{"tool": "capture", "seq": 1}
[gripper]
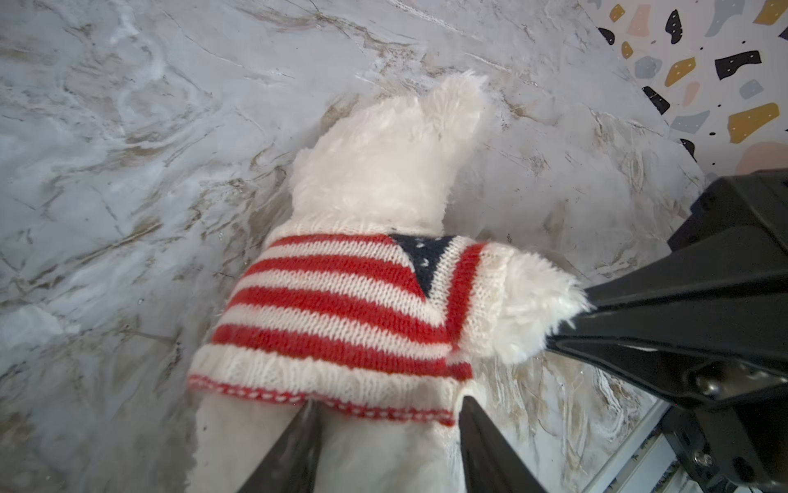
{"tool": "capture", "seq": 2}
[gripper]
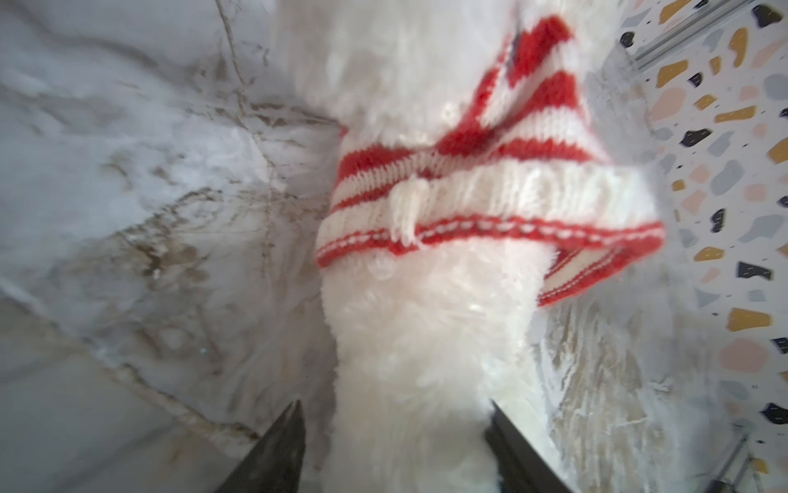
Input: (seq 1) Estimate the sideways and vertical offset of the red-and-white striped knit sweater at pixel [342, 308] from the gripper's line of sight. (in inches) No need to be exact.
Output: Left by 1 inch and up by 1 inch
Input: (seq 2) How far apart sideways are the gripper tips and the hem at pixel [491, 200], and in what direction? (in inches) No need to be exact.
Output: Right by 1 inch
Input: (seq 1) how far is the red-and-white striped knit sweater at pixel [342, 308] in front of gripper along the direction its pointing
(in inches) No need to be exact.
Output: 1 inch
